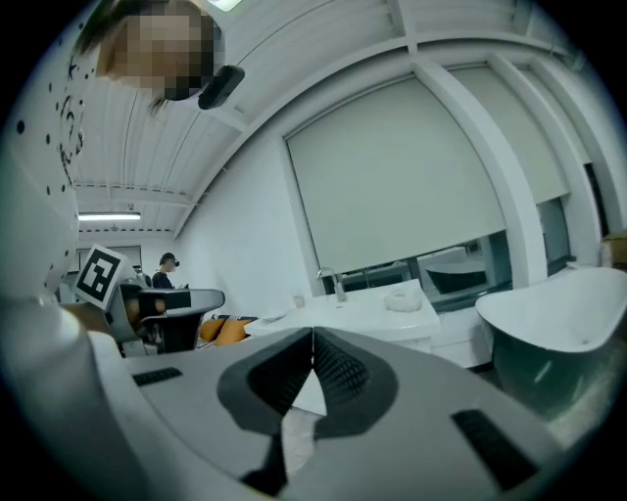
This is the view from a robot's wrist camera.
Does the spot at pixel 283,251 appear deeper in the image than the spot at pixel 245,260? Yes or no?
=> No.
How far does the spot at pixel 413,185 lie from the point of view of this shot? In mm, please.
=> Approx. 717 mm.
How far does the spot at pixel 450,224 lie from the point of view of this shot? In mm, please.
=> Approx. 667 mm.
What's the depth to the spot at pixel 291,178? In mm, please.
=> Approx. 1010 mm.
How far is the spot at pixel 339,354 from me, looking through this camera? In mm, please.
=> Approx. 71 mm.
Checking: how far is the spot at pixel 450,224 from the spot at pixel 333,236? In mm, please.
=> Approx. 716 mm.
what's the real distance the spot at pixel 283,251 to the spot at pixel 413,185
In mm, please.
=> Approx. 964 mm.
